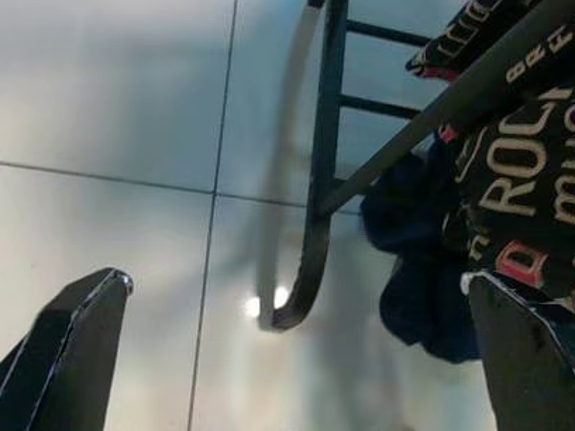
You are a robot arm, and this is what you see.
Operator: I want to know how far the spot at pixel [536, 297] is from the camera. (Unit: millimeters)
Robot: I'd estimate 94 millimeters.
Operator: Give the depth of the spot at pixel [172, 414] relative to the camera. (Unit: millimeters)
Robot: Around 595 millimeters.
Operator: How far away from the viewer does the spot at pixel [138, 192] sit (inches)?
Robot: It's about 25.4 inches away.
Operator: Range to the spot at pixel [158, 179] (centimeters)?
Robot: About 65.2 centimeters from the camera.
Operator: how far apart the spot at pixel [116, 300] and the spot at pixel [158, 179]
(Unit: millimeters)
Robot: Looks like 563 millimeters.
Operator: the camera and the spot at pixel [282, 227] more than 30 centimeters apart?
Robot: Yes.
